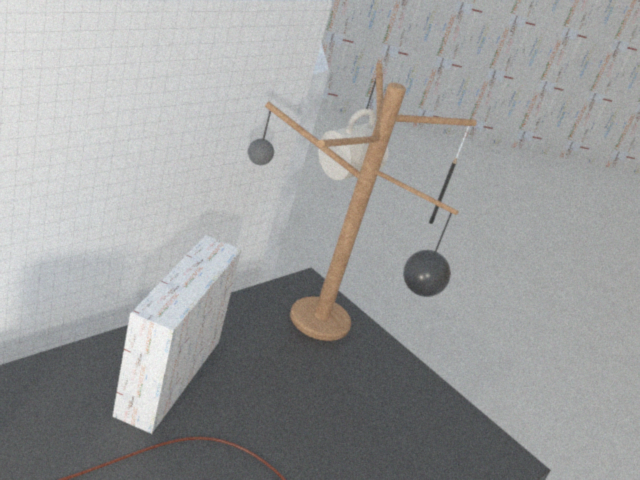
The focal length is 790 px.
**Question:** What's the as-the-crow-flies distance from the ball at (260, 151) to the box at (174, 332) in mm?
**Answer:** 342 millimeters

**Question:** What's the as-the-crow-flies distance from point (184, 355) to point (50, 121) in mm?
**Answer:** 355 millimeters

**Question:** What's the as-the-crow-flies distance from point (196, 368) to point (320, 96) in mm?
**Answer:** 1033 millimeters

**Question:** What's the as-the-crow-flies distance from point (169, 259) to point (218, 336) in mm?
**Answer:** 238 millimeters

**Question:** How far from the camera would you say the ball at (260, 151) is in mm?
**Answer:** 1161 millimeters

**Question:** Is distance camera to the box at (174, 332) smaller than 2000 millimeters?
**Answer:** Yes

**Question:** Guess how far point (196, 368) is from the lens. [mm]
**Answer:** 1114 millimeters

**Question:** What's the range from the camera to point (320, 96) in mm?
**Answer:** 1978 millimeters

